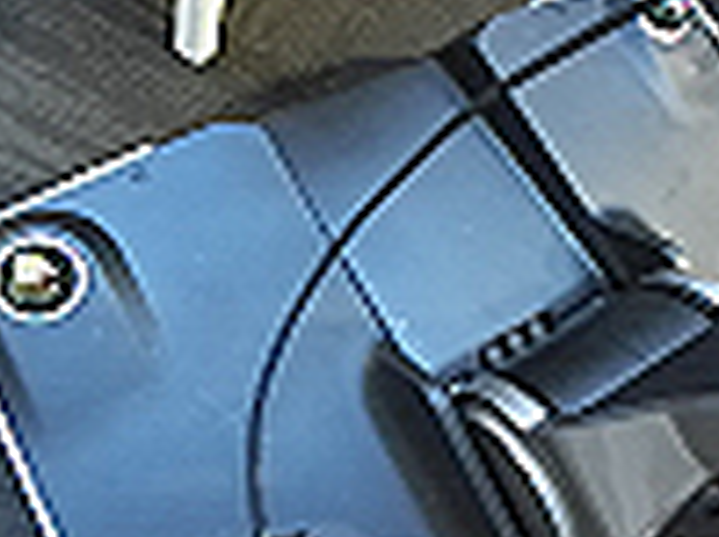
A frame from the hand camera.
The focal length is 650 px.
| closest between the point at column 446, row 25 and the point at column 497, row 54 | The point at column 497, row 54 |
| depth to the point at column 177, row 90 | 0.741 meters |
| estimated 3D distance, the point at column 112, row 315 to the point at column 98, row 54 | 0.435 meters |
